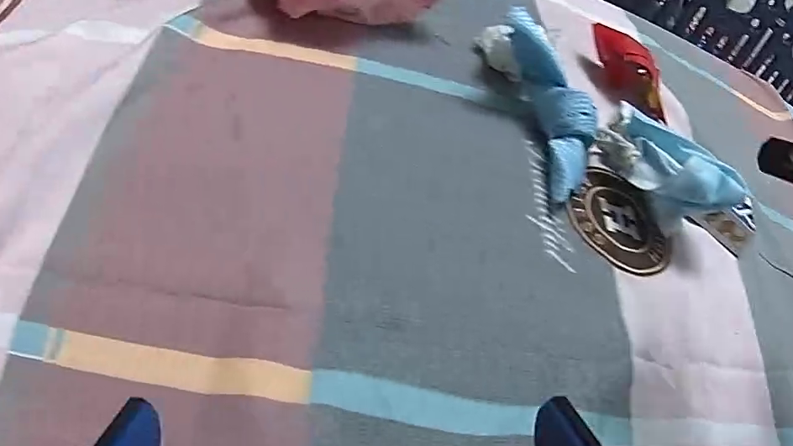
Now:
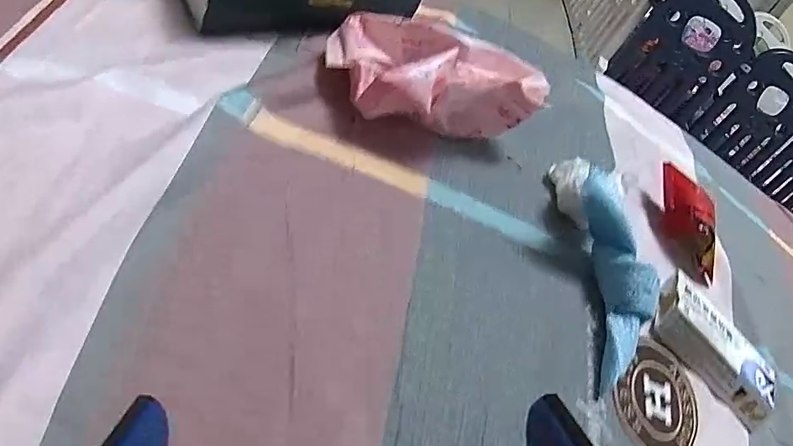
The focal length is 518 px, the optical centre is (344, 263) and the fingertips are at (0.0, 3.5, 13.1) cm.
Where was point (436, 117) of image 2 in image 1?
[355, 6]
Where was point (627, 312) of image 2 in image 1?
[566, 135]
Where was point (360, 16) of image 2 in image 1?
out of view
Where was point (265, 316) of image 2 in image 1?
[216, 170]
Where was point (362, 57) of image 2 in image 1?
out of view
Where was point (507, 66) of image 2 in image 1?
out of view
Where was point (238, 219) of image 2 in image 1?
[189, 103]
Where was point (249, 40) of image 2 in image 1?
out of view
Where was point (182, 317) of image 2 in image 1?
[146, 180]
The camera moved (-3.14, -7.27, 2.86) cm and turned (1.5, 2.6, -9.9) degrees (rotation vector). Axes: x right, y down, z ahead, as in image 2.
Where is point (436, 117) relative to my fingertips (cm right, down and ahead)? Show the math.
In image 1: (355, 6)
Lens distortion: too large to triangulate
Depth by eye ≈ 27.6 cm
Right of the camera ≈ 5.1 cm
Down from the camera ≈ -8.1 cm
Offset = (right, down, depth) - fingertips = (5.1, -8.1, 27.6) - (0.0, 3.5, 13.1) = (5.1, -11.6, 14.5) cm
Between the fingers? no
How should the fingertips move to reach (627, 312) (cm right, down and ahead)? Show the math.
In image 1: (566, 135)
Lens distortion: too large to triangulate
Depth by eye ≈ 25.7 cm
Right of the camera ≈ 15.8 cm
Down from the camera ≈ 2.7 cm
Offset = (right, down, depth) - fingertips = (15.8, 2.7, 25.7) - (0.0, 3.5, 13.1) = (15.8, -0.8, 12.6) cm
Between the fingers? no
